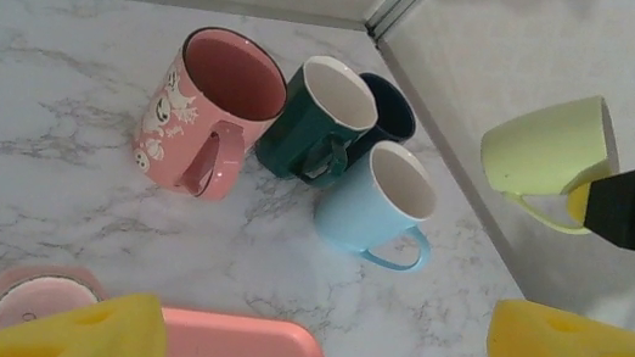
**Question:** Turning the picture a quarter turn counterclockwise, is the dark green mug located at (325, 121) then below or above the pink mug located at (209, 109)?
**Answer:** above

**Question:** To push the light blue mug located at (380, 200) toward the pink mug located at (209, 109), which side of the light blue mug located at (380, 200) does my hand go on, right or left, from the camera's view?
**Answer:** right

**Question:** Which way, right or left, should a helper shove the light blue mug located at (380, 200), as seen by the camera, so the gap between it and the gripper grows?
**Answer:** right

